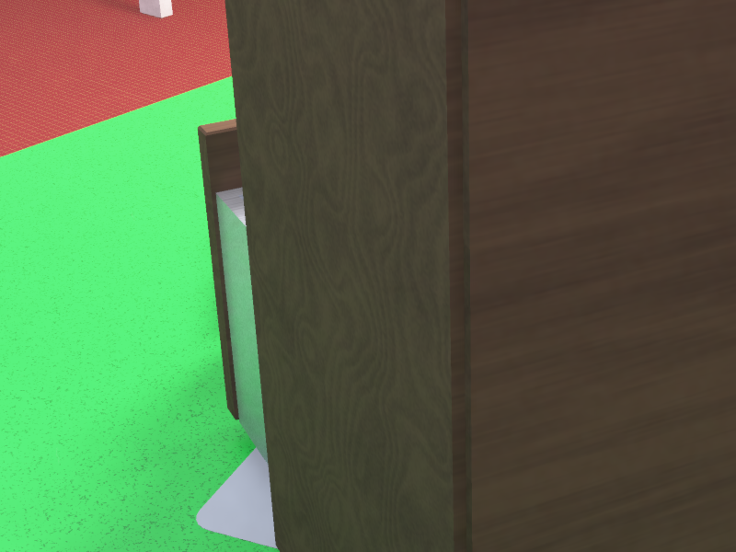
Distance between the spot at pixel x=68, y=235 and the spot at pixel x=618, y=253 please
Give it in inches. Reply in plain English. Taking depth into account, the spot at pixel x=68, y=235 and the spot at pixel x=618, y=253 are 23.0 inches apart.
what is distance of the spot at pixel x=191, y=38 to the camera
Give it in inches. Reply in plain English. The distance between the lens and the spot at pixel x=191, y=38 is 137.1 inches.
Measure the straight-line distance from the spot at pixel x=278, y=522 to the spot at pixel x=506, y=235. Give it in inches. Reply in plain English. A string stretched from the spot at pixel x=278, y=522 to the spot at pixel x=506, y=235 would measure 10.5 inches.
